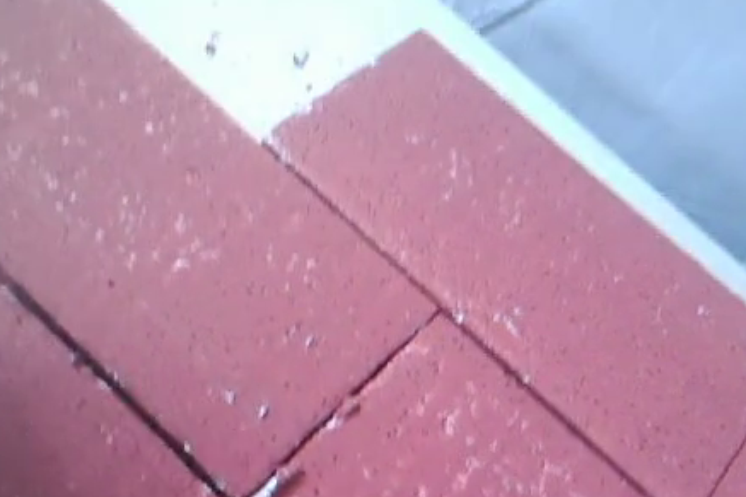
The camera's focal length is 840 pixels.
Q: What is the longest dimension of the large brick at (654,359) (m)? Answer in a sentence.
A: The maximum extent of the large brick at (654,359) is roughly 0.233 m.
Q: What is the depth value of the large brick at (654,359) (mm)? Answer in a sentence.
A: The large brick at (654,359) appears at a camera distance of 362 mm.
